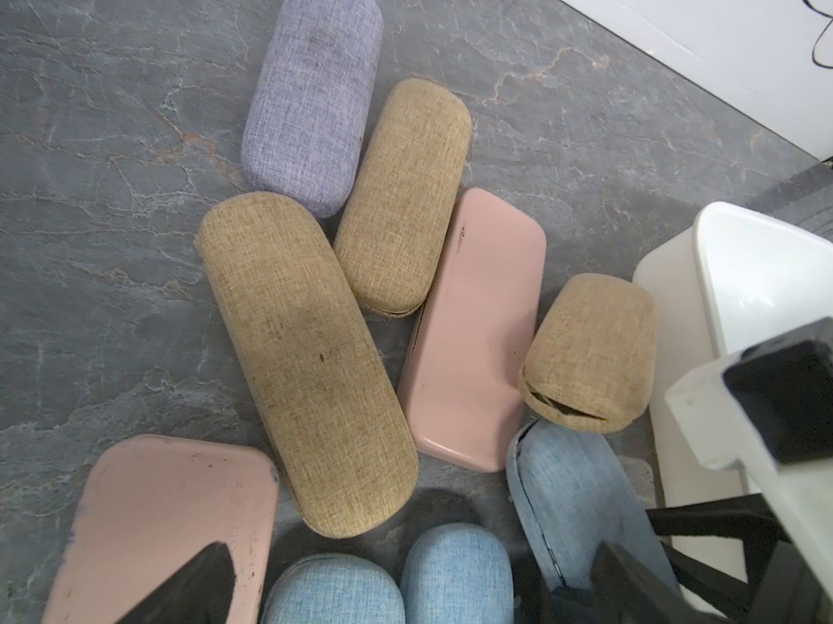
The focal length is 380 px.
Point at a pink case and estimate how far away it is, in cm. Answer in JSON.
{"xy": [461, 401], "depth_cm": 20.6}
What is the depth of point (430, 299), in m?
0.22
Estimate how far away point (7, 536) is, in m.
0.15
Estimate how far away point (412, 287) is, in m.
0.21
